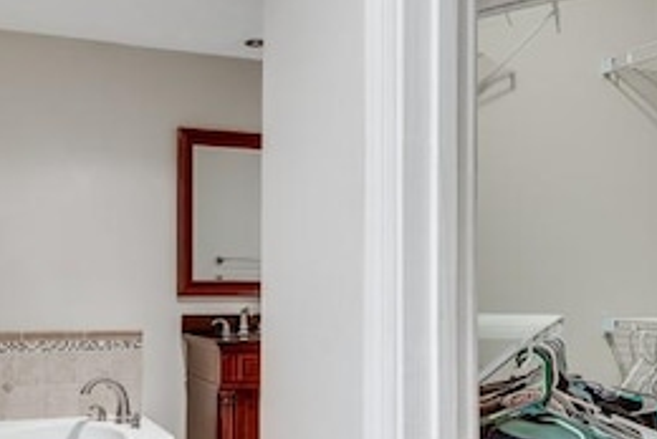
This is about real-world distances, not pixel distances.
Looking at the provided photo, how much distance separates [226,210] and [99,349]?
1.04 metres

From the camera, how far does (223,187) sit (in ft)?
13.0

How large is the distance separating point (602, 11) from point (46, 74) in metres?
2.55

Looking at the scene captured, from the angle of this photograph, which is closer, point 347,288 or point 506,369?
point 347,288

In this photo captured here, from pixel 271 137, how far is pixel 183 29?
8.04ft

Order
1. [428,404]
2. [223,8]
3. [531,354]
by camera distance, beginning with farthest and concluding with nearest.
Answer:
1. [223,8]
2. [531,354]
3. [428,404]

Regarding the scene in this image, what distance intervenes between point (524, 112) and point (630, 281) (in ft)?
2.58

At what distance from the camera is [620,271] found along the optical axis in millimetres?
2849

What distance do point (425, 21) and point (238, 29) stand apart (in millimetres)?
2790

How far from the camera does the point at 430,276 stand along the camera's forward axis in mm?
925

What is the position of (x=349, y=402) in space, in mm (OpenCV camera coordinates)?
(26, 258, 981)

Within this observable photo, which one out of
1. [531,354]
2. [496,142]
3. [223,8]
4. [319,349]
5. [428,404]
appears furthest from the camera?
[223,8]

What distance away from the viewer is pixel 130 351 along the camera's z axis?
3.60 m

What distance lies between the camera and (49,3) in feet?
10.5

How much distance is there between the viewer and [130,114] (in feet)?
12.4

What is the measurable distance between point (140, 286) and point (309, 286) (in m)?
2.77

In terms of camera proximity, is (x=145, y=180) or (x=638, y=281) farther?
(x=145, y=180)

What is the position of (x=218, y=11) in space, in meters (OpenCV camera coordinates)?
(-0.53, -0.95, 3.37)

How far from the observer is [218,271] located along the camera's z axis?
3.90 m

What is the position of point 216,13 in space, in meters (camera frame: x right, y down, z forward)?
(-0.55, -0.95, 3.40)

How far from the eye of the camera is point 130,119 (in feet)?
12.4

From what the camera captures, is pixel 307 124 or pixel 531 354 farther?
pixel 531 354

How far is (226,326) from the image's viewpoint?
12.2 feet
